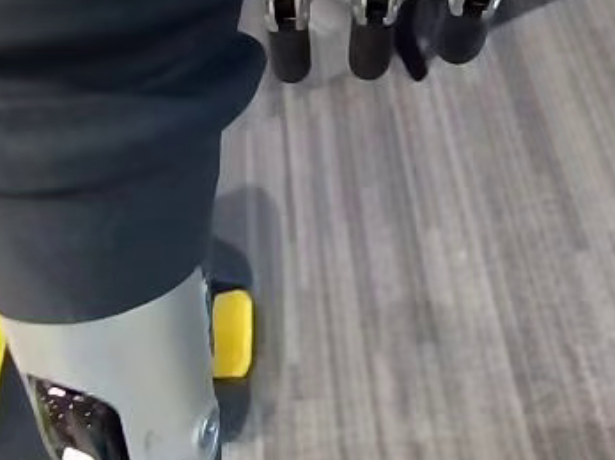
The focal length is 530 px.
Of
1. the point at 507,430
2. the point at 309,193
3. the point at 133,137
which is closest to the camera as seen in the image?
the point at 133,137

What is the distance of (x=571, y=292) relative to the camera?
592mm

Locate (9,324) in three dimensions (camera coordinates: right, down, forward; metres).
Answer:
(-0.034, 0.011, 0.061)

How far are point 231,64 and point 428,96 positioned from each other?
28.57 inches

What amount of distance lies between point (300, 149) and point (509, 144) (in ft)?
1.068

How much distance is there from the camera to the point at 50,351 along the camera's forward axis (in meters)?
0.061

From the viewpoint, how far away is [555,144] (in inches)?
24.87

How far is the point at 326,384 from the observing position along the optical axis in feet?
2.311

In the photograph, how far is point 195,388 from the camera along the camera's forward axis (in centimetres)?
7.0

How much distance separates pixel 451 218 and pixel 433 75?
215 mm

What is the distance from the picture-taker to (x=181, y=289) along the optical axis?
0.064 meters

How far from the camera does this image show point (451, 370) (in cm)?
63.4

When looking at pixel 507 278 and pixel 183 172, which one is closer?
pixel 183 172

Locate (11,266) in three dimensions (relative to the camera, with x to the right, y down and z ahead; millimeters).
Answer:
(-31, 4, 55)

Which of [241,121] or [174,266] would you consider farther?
[241,121]

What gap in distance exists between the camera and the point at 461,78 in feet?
2.356

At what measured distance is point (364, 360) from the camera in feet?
2.257

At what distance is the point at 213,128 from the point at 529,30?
733 millimetres

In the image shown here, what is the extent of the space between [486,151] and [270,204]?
343 mm

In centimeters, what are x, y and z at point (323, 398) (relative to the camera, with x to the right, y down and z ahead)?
(1.9, 21.3, 70.3)

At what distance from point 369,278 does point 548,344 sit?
0.720 feet

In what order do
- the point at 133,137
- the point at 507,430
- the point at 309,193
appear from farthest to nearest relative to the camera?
the point at 309,193 → the point at 507,430 → the point at 133,137

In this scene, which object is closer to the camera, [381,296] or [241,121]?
[381,296]
